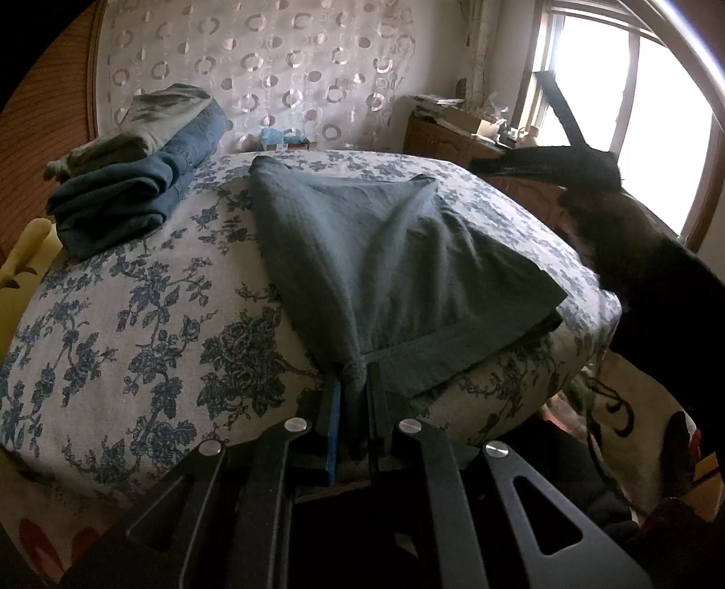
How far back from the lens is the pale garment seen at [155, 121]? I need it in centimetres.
Somewhere near 18.2 cm.

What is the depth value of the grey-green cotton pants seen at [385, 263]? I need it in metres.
It's about 0.195 m away.

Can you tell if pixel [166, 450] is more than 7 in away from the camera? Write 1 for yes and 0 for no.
0

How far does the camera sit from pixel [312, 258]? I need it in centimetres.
Its depth is about 16.6 cm.

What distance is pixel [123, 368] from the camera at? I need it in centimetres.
It's about 11.2 cm away.

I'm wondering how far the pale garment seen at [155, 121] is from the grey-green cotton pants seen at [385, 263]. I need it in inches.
Around 10.8 in, point to point.

